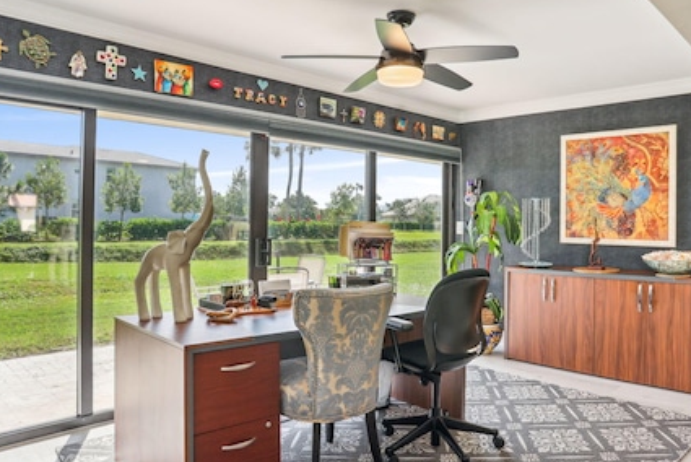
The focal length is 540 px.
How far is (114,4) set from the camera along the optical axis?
3.18 metres

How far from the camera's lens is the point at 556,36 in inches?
133

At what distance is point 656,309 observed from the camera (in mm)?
4016

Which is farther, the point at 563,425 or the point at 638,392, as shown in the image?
the point at 638,392

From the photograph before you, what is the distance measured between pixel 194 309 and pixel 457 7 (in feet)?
7.33

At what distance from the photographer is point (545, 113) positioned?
522 centimetres

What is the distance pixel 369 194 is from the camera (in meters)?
5.27

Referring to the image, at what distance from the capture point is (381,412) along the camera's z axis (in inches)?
142

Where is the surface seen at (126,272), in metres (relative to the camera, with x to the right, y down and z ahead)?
(-1.47, 0.28, 3.82)

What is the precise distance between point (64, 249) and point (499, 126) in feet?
13.7

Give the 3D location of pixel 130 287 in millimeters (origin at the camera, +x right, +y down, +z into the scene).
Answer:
(-1452, 381, 3847)

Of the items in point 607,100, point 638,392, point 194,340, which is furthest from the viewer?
point 607,100

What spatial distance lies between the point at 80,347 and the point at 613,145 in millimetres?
4527

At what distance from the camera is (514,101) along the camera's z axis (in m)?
5.34

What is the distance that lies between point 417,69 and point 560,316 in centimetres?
281

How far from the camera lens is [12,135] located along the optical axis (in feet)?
11.1

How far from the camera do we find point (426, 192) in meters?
5.94

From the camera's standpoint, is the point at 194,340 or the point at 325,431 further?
the point at 325,431

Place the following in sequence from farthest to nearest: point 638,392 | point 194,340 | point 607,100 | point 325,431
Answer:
point 607,100 → point 638,392 → point 325,431 → point 194,340

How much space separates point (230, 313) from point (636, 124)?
3.91 m

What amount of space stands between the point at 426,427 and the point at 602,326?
213 cm

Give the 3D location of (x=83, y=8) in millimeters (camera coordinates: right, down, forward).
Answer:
(-1510, -1297, 3267)
